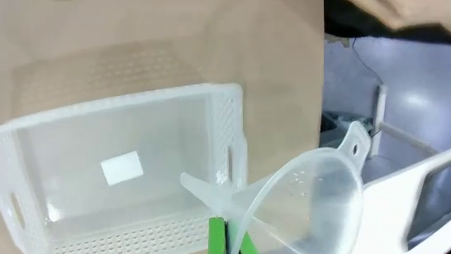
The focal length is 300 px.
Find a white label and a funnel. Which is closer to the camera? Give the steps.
White label: at (120, 169), depth ≈ 38.4 cm
Funnel: at (318, 213), depth ≈ 17.5 cm
Compare the depths: 17.5 < 38.4
Answer: funnel
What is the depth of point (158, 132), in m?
0.384
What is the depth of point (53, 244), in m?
0.380
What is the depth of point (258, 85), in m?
0.410
